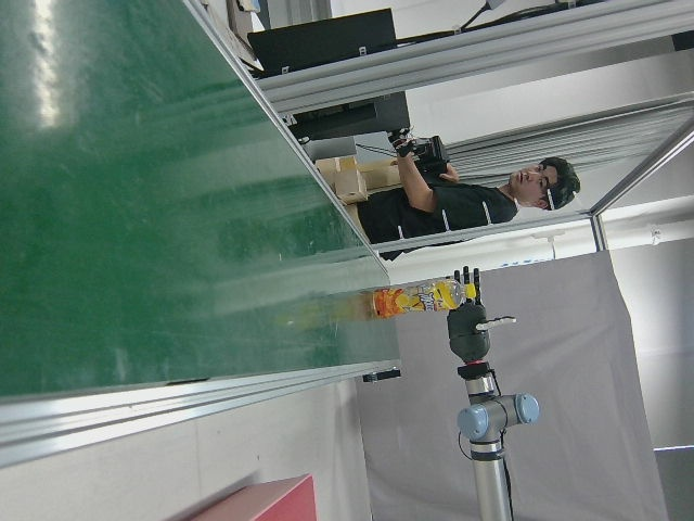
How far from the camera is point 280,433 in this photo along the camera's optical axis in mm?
965

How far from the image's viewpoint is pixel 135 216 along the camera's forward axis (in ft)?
0.760

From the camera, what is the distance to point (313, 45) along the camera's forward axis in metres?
1.163

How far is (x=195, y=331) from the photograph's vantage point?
276 mm

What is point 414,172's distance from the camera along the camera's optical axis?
195.7cm

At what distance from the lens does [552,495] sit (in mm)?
1584

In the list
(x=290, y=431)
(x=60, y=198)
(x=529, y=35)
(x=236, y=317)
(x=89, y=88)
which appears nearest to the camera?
(x=60, y=198)

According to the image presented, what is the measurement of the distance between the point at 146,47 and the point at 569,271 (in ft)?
5.494

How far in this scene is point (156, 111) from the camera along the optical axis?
26.8 cm

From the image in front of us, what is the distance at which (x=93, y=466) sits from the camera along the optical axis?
478mm

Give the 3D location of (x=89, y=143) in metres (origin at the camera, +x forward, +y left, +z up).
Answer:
(0.207, 0.107, 0.048)

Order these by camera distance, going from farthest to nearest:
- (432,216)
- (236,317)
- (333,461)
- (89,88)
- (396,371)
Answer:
(432,216) → (396,371) → (333,461) → (236,317) → (89,88)

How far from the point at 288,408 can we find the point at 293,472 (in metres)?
0.123

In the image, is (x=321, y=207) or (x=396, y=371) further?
(x=396, y=371)

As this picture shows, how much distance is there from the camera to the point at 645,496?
59.89 inches

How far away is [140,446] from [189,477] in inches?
4.47

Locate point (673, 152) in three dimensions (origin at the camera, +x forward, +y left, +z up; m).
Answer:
(1.150, -0.750, 0.249)

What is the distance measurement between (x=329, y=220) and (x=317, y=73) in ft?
0.693

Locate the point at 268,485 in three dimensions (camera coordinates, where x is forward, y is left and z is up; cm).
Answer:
(75.5, 12.2, -34.0)

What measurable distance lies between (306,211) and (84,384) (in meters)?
0.433

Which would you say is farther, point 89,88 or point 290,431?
point 290,431

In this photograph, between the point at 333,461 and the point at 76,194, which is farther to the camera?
the point at 333,461

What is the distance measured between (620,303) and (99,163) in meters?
1.759
